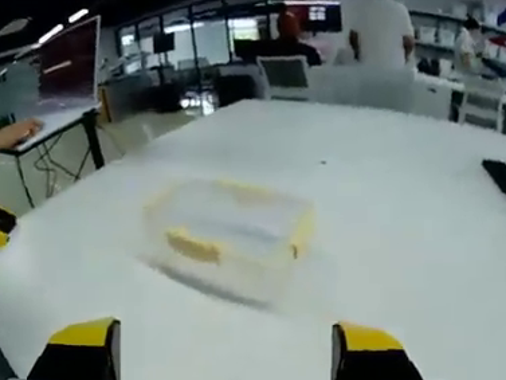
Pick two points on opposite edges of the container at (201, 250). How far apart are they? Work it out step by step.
Physical size ≈ 13.4 cm
Edge pixels: (209, 293), (238, 184)
Size in pixels = √((238 - 209)² + (293 - 184)²) = 113 px
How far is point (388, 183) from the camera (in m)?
0.45
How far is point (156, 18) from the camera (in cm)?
462.8
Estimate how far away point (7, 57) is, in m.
3.85
